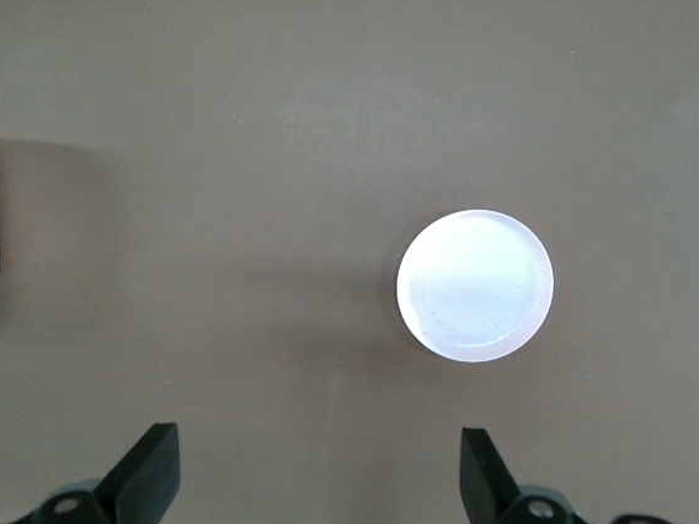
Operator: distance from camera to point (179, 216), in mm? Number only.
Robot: 596
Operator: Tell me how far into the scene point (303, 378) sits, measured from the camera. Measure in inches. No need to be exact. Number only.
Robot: 24
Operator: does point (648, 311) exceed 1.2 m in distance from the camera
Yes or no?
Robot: No.
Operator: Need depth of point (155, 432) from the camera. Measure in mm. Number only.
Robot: 145
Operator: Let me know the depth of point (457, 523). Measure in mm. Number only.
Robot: 637
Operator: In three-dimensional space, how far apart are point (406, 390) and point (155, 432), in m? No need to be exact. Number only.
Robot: 0.50
